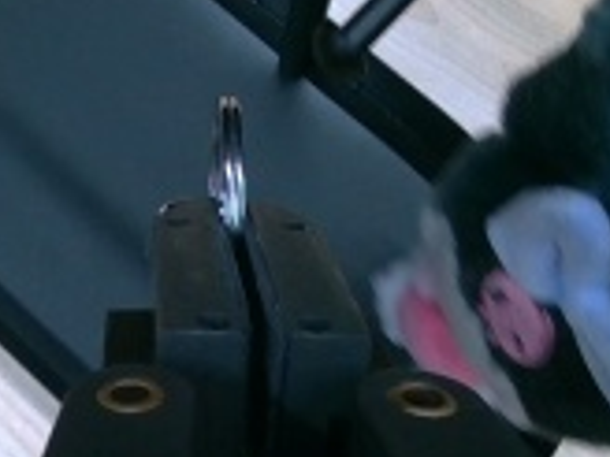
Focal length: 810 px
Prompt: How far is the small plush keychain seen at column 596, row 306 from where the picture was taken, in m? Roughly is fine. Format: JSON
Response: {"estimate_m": 0.16}

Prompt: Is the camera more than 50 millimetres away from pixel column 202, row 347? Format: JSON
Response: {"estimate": true}

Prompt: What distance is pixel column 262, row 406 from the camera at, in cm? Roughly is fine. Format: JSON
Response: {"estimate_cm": 8}

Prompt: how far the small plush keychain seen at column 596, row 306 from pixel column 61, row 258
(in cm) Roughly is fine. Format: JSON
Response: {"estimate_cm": 19}

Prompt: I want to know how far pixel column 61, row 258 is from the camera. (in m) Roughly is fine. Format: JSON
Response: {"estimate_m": 0.28}

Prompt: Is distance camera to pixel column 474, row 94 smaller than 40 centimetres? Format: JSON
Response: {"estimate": true}

